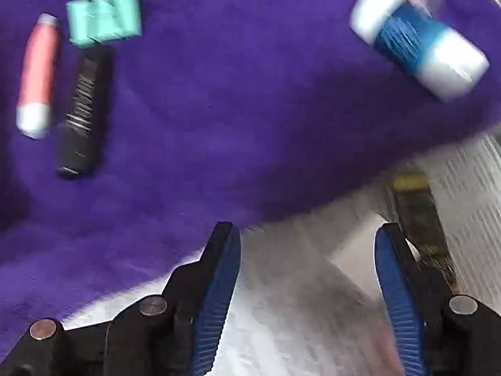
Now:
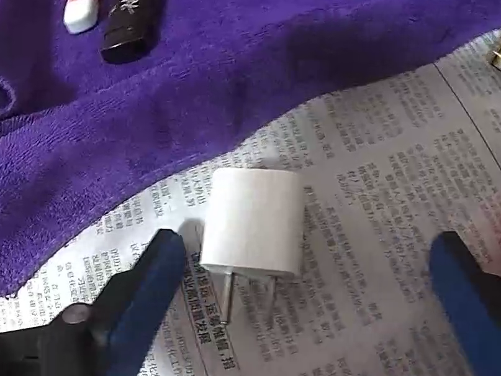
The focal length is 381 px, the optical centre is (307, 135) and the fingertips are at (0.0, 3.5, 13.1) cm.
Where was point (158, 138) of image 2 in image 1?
[106, 277]
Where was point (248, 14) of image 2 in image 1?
[186, 142]
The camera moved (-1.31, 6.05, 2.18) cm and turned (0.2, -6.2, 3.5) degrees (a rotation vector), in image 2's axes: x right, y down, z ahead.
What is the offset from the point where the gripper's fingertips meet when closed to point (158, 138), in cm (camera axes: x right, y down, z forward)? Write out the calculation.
Match in image 1: (106, 277)
Lens distortion: too large to triangulate
Depth: about 11.6 cm
Right of the camera: about -4.8 cm
Down from the camera: about 0.1 cm
From the fingertips = (right, down, depth) - fingertips = (-4.8, 0.1, 11.6) - (0.0, 3.5, 13.1) = (-4.8, -3.4, -1.5) cm
Between the fingers? no
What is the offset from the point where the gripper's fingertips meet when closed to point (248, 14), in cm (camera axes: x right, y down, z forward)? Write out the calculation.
Match in image 1: (186, 142)
Lens distortion: small
With the camera's turn undone = (186, 142) rotated by (-0.2, 6.2, -3.5) degrees = (231, 149)
Parallax in y = 149 - 14 = 135 px
Pixels from centre = 149 - 135 = 14 px
Depth = (focal length * move down - pixels from centre * move ahead) / parallax = (381 * 6.05 - 14 * 2.18) / 135 = (2305.05 - 30.52) / 135 = 2274.53 / 135 = 16.8 cm
Right of the camera: about -2.7 cm
Down from the camera: about -5.6 cm
From the fingertips = (right, down, depth) - fingertips = (-2.7, -5.6, 16.8) - (0.0, 3.5, 13.1) = (-2.7, -9.1, 3.7) cm
Between the fingers? no
